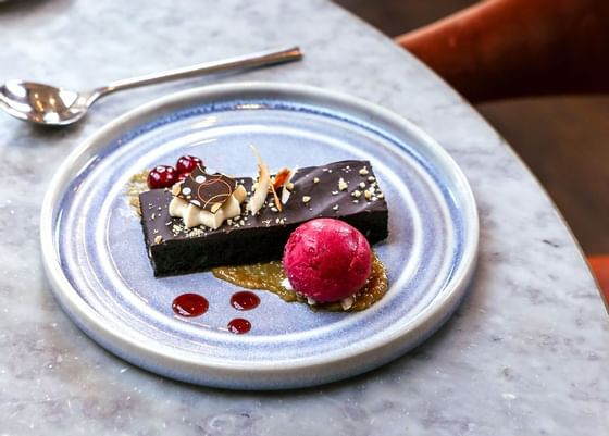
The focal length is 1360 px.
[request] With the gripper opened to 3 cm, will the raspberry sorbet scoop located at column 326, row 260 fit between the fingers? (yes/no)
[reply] No.
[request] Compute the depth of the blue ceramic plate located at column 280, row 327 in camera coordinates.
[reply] 64.4 cm.
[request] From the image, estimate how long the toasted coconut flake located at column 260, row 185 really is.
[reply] 3.4 cm.
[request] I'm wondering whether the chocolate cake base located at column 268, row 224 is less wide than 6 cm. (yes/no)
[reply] Yes.
